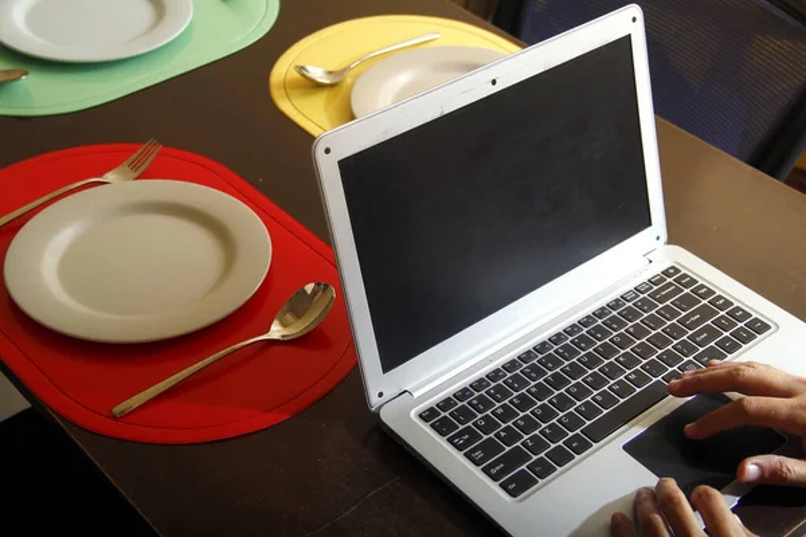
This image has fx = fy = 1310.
<question>Order the laptop keyboard and the white ceramic plate at (x=414, y=74) by distance to the camera: which is closest? Tell me briefly.</question>
<answer>It looks like the laptop keyboard is nearer.</answer>
<question>Tell me the distance from the camera to the keyboard key at (x=626, y=411). I need it in m. Tell me briefly.</question>
<answer>Maybe 1.121 meters.</answer>
<question>If I drew a straight line from the keyboard key at (x=626, y=411) to the laptop keyboard at (x=590, y=379), how long would it be, in m? Tell me briefly.</question>
<answer>I'd say 0.043 meters.</answer>
